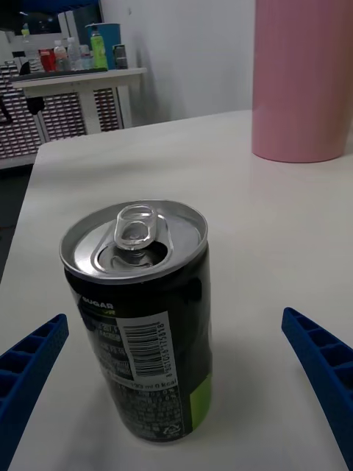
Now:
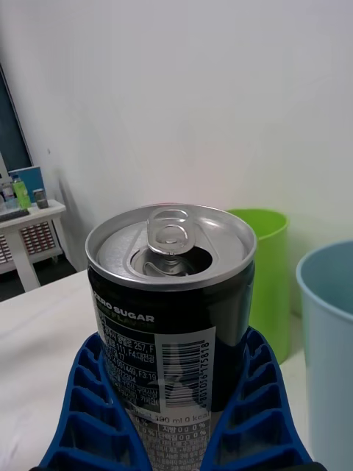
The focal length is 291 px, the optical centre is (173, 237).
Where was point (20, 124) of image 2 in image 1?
out of view
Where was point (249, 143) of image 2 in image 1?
out of view
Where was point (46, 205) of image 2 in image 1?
[125, 65]
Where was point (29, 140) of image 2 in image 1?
[106, 3]
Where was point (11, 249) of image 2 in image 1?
[82, 110]
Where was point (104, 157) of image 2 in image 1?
out of view
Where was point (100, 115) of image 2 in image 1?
out of view
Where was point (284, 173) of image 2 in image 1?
out of view
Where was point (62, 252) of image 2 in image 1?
hidden
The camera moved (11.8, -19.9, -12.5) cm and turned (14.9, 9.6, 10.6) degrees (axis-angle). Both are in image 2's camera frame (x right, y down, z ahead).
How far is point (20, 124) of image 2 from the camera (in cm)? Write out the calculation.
Same point in image 1: out of view, so can't triangulate
Depth by eye ≈ 296.8 cm
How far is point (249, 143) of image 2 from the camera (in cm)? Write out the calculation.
Same point in image 1: out of view, so can't triangulate
Depth by eye ≈ 52.6 cm
